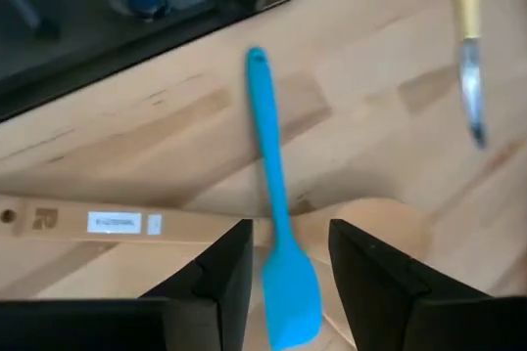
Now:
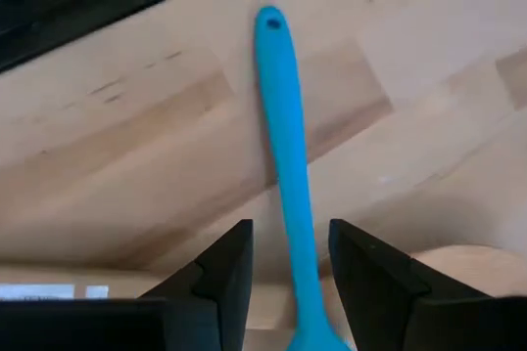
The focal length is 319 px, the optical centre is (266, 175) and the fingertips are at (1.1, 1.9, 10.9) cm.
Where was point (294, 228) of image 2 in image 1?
[274, 187]
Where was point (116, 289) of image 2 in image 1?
[165, 218]
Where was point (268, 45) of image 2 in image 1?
[256, 72]
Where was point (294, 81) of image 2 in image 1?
[272, 95]
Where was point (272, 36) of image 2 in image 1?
[258, 66]
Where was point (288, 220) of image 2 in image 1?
[270, 182]
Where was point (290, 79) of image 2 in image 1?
[269, 94]
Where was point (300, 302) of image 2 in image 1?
[277, 230]
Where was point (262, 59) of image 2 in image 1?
[251, 80]
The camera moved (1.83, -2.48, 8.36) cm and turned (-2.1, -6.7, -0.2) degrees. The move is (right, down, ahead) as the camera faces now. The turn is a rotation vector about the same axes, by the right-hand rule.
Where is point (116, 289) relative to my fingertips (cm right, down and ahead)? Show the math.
Match in image 1: (165, 218)
Lens distortion: small
With the camera's turn undone = (165, 218) rotated by (2.1, 6.7, 0.2) degrees = (205, 205)
Shift in x = 205 - 116 = 89 px
Pixels from centre = 205 - 266 = -61 px
Depth = (focal length × move right - pixels from centre × move ahead) / shift = (319 × 1.83 - (-61) × 8.36) / 89 = (583.77 - (-509.96)) / 89 = 1093.73 / 89 = 12.3 cm
Right of the camera = (x - centre x) × depth / focal length = (116 - 266) × 12.3 / 319 = -5.8 cm
Down from the camera = (y - centre y) × depth / focal length = (289 - 175) × 12.3 / 319 = 4.4 cm
Offset = (right, down, depth) - fingertips = (-5.8, 4.4, 12.3) - (1.1, 1.9, 10.9) = (-6.9, 2.5, 1.4) cm
Is that point where the fingertips would close? no
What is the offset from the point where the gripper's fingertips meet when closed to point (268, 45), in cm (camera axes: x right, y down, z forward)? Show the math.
Match in image 1: (256, 72)
Lens distortion: small
With the camera's turn undone = (256, 72) rotated by (2.1, 6.7, 0.2) degrees = (294, 59)
Shift in x = 294 - 268 = 26 px
Pixels from centre = 294 - 266 = 28 px
Depth = (focal length × move right - pixels from centre × move ahead) / shift = (319 × 1.83 - 28 × 8.36) / 26 = (583.77 - 234.08) / 26 = 349.69 / 26 = 13.4 cm
Right of the camera = (x - centre x) × depth / focal length = (268 - 266) × 13.4 / 319 = 0.1 cm
Down from the camera = (y - centre y) × depth / focal length = (45 - 175) × 13.4 / 319 = -5.5 cm
Offset = (right, down, depth) - fingertips = (0.1, -5.5, 13.4) - (1.1, 1.9, 10.9) = (-1.0, -7.4, 2.5) cm
Is that point where the fingertips would close? no
